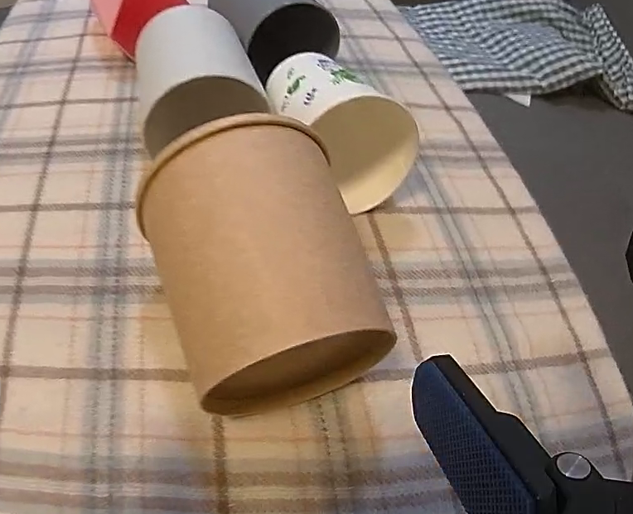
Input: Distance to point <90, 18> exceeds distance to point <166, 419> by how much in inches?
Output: Approximately 8.0 inches.
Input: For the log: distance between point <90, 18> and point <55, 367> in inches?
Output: Approximately 13.6 inches.
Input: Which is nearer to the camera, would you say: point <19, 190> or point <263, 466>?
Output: Point <263, 466>.
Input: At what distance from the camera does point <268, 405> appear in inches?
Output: Approximately 7.6 inches.
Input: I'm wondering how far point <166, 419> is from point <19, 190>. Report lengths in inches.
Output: Approximately 6.5 inches.
